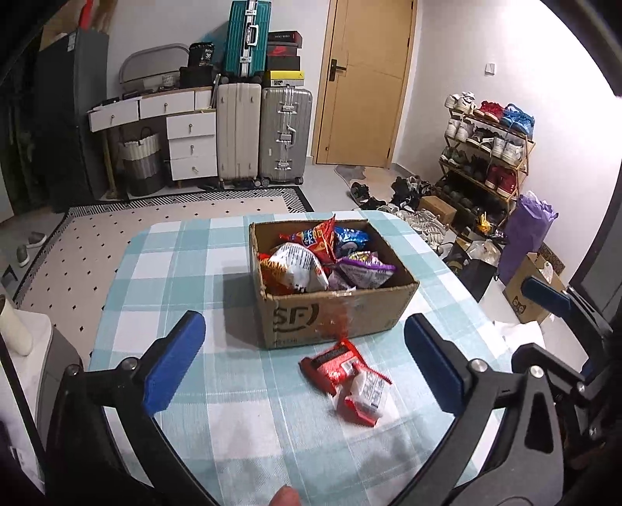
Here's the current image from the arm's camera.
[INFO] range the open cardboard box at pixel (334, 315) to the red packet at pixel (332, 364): 6 cm
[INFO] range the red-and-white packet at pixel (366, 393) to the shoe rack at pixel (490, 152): 158 cm
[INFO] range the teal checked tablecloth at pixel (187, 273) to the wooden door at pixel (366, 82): 231 cm
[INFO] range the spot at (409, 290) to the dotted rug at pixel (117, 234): 152 cm
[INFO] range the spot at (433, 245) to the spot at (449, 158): 73 cm
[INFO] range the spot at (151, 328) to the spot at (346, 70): 234 cm
